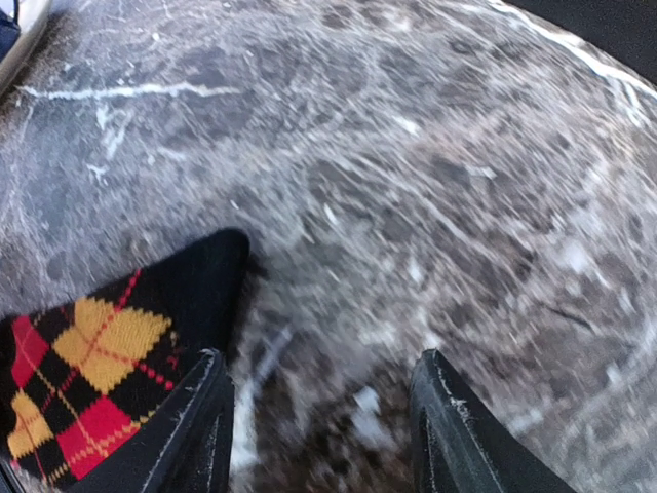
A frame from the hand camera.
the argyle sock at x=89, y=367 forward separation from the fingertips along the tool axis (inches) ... 0.4
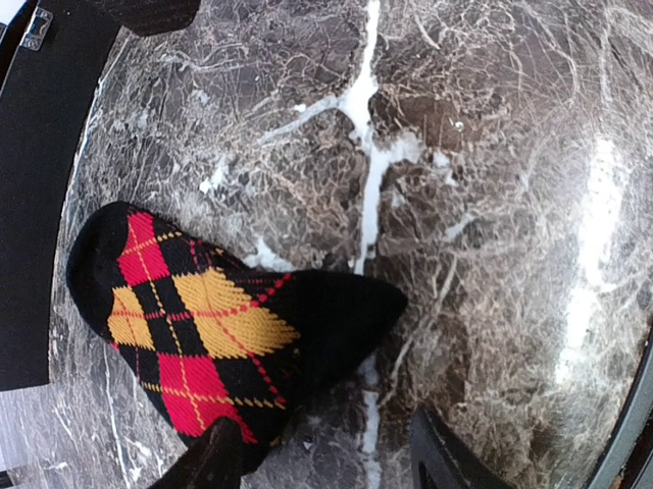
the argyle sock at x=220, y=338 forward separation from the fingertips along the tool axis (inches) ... 1.2
